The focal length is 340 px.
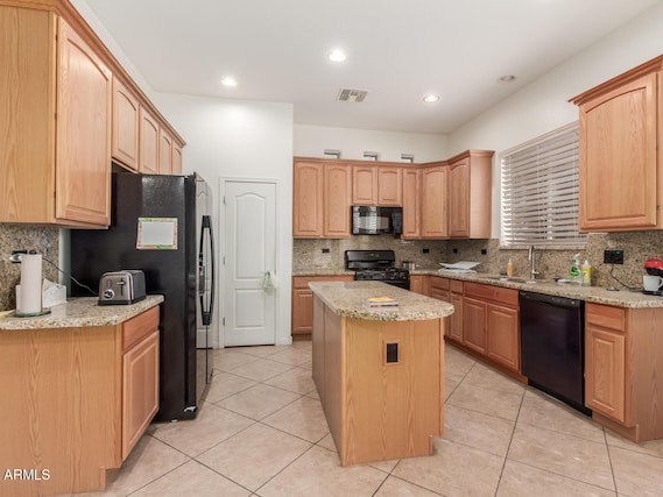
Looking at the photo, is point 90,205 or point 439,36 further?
point 439,36

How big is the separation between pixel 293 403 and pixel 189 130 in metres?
3.35

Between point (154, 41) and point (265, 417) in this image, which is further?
point (154, 41)

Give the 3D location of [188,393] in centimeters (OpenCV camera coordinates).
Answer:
(-102, 104, 247)

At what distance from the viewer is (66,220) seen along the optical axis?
1823 millimetres

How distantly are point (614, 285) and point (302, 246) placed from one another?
11.8ft

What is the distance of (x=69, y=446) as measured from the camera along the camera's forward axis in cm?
174

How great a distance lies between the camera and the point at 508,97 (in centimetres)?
405

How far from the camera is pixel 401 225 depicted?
497 cm

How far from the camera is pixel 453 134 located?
5398 mm

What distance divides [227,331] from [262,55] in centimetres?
310

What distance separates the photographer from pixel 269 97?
13.8 ft

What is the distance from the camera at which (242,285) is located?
14.1 ft

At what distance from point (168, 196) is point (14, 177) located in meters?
0.79

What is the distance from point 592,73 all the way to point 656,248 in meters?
1.63

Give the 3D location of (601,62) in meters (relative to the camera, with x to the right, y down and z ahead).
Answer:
(2.33, -1.60, 2.87)

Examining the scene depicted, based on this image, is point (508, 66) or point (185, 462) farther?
point (508, 66)

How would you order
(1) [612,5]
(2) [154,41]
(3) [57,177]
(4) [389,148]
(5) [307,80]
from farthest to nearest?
(4) [389,148] → (5) [307,80] → (2) [154,41] → (1) [612,5] → (3) [57,177]

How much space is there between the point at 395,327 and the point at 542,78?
3.30m

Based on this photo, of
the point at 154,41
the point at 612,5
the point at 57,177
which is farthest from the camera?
the point at 154,41

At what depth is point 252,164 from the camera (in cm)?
432

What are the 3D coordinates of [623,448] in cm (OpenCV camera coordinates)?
(181, 124, 205)

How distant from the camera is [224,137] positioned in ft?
13.9
